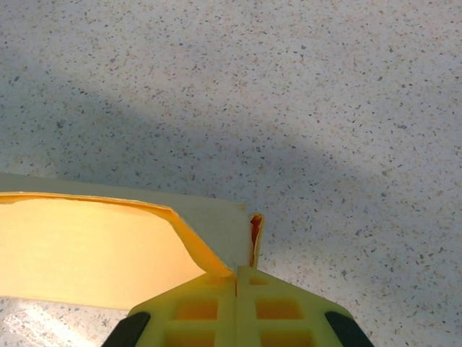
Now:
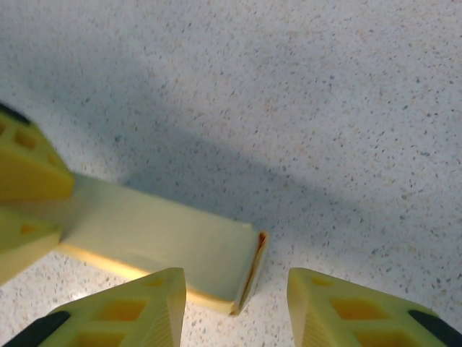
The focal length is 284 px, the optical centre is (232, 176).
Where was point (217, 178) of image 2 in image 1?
[184, 164]
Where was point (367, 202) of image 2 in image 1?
[347, 180]
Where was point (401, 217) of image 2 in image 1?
[382, 194]
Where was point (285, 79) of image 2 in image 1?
[253, 50]
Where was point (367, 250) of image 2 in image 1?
[351, 231]
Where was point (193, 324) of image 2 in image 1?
hidden
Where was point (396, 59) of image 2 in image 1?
[368, 27]
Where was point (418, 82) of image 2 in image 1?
[391, 51]
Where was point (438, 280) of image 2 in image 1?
[421, 256]
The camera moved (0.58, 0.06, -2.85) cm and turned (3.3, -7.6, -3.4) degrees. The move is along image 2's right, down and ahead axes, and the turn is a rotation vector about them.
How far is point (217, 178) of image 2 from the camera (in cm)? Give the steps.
Match in image 1: (184, 164)
Lens distortion: small
With the camera's turn undone = (184, 164) rotated by (-3.3, 7.6, 3.4) degrees = (222, 179)
Disparity in x = 222 - 217 = 5 px, too small to triangulate
Estimated depth ~ 25.8 cm
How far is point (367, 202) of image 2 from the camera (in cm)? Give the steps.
Match in image 1: (347, 180)
Lens distortion: small
With the camera's turn undone = (347, 180) rotated by (-3.3, 7.6, 3.4) degrees = (393, 206)
Disparity in x = 393 - 367 = 26 px
Pixels from centre = 393 - 232 = 161 px
Depth = (focal length * move right - pixels from centre * move ahead) / disparity = (284 * 0.58 - 161 * (-2.85)) / 26 = (164.72 - (-458.85)) / 26 = 623.57 / 26 = 24.0 cm
